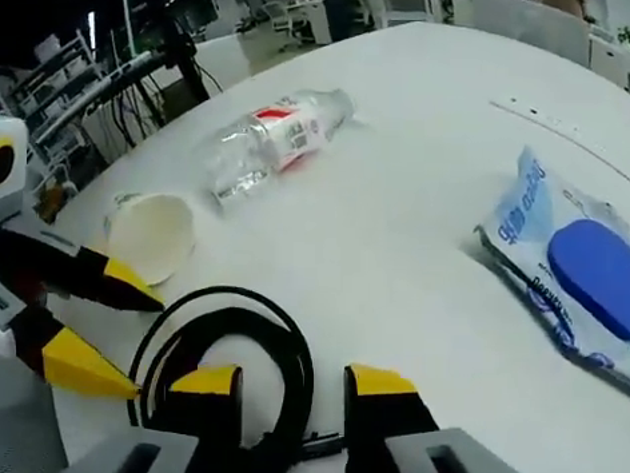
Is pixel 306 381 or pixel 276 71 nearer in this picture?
pixel 306 381

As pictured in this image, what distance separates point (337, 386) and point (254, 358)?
0.050 m

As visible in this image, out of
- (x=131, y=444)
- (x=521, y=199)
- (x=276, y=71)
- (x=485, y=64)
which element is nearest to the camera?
(x=131, y=444)

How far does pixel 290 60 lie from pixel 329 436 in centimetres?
66.3

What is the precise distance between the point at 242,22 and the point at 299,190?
5.514m

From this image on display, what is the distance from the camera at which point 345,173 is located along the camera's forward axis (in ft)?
0.780

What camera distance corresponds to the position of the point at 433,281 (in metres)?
0.157

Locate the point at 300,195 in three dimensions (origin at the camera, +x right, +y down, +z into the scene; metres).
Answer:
(-0.011, -0.034, 0.230)

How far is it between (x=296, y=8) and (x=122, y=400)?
484.2cm

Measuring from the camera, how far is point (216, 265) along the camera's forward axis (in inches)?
7.87

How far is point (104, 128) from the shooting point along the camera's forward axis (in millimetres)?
1245

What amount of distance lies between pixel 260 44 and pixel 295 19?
782 mm

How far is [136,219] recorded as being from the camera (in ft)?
0.547

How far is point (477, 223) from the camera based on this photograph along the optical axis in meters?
0.176

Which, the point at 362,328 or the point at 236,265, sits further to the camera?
the point at 236,265

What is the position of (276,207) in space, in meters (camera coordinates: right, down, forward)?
(-0.031, -0.023, 0.227)

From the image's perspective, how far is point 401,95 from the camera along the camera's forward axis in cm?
32.3

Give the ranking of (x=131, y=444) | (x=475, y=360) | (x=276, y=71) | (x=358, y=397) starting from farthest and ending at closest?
(x=276, y=71)
(x=475, y=360)
(x=358, y=397)
(x=131, y=444)

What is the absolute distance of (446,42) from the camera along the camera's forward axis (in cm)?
50.3

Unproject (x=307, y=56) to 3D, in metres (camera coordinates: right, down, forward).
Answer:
(-0.007, -0.408, 0.546)

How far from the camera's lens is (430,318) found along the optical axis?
143 mm

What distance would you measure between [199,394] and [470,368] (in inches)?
5.05

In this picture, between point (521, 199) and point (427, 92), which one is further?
point (427, 92)
